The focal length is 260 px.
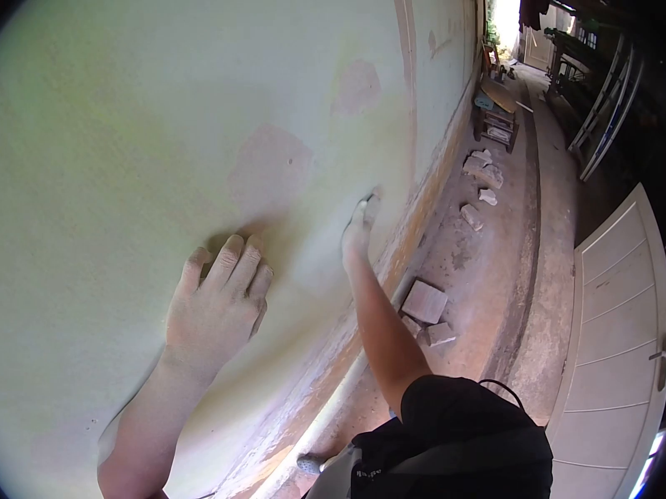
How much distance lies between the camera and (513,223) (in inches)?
66.66

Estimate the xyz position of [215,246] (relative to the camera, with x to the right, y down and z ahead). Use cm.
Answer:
(-11.8, -0.4, 24.0)

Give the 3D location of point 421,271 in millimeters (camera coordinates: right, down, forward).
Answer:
(580, 140, 1597)

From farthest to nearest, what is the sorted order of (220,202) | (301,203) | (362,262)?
(362,262) > (301,203) > (220,202)

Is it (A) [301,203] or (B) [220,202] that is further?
(A) [301,203]

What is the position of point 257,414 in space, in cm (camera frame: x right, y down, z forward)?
(-17.6, 39.4, 49.7)

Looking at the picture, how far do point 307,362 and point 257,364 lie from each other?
261 millimetres

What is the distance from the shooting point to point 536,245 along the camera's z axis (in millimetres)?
1578

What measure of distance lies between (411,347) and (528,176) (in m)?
2.51

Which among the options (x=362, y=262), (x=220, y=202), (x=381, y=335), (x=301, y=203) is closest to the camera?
(x=220, y=202)

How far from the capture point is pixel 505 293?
1.41 metres

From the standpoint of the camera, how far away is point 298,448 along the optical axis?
1.09 m

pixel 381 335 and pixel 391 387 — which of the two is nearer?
pixel 391 387

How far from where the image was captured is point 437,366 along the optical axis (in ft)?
4.18

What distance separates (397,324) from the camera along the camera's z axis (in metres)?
0.43

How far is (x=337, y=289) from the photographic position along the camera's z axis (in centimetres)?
60.0

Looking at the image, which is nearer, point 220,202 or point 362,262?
point 220,202

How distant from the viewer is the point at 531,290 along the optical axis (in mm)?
1398

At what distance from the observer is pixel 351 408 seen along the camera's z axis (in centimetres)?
119.3

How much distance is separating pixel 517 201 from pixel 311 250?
87.01 inches

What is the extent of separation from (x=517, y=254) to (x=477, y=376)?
975mm

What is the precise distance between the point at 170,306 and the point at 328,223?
0.29 meters

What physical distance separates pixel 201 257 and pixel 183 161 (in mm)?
85
